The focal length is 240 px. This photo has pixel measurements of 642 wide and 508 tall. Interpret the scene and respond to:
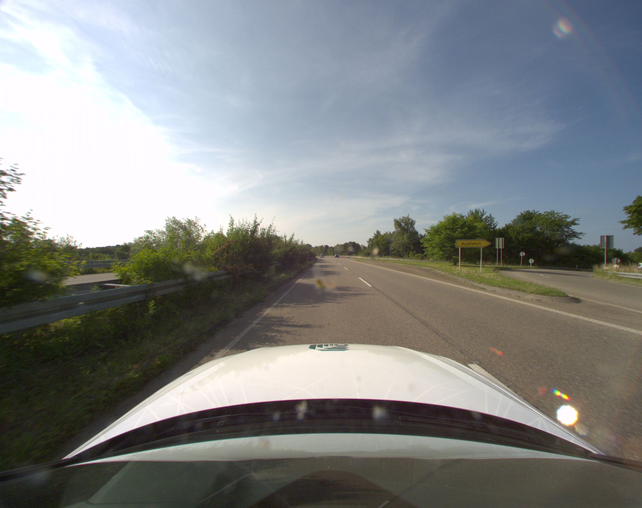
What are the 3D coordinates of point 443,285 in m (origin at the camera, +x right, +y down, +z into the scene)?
(5.23, 1.44, 10.65)

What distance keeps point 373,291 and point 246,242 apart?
212 inches

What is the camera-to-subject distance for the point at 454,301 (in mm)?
7099

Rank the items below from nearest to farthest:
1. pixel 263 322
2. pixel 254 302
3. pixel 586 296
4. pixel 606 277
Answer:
pixel 263 322 → pixel 254 302 → pixel 586 296 → pixel 606 277

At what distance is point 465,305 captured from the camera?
6611 mm

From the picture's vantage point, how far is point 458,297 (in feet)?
25.7

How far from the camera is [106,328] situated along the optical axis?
11.9 feet

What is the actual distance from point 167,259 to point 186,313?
4.07 ft

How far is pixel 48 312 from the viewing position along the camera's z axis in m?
3.03

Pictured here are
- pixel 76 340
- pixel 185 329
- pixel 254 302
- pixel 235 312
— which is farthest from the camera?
pixel 254 302

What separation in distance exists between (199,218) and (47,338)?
39.4 m

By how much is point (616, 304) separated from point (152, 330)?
11503mm

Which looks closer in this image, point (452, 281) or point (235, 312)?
point (235, 312)

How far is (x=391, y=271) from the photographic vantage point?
19122 mm

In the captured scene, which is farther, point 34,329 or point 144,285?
point 144,285

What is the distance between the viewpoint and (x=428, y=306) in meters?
6.62

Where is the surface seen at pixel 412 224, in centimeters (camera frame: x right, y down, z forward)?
(2038, -658, 5637)

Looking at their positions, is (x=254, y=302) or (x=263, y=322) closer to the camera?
(x=263, y=322)

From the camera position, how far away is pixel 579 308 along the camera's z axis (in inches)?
243

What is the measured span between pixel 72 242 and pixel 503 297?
2985 cm

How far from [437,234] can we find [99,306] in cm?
3001

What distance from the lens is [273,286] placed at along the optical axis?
10.3 metres

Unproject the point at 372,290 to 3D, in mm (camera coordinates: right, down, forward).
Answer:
(1920, 1512, 9855)
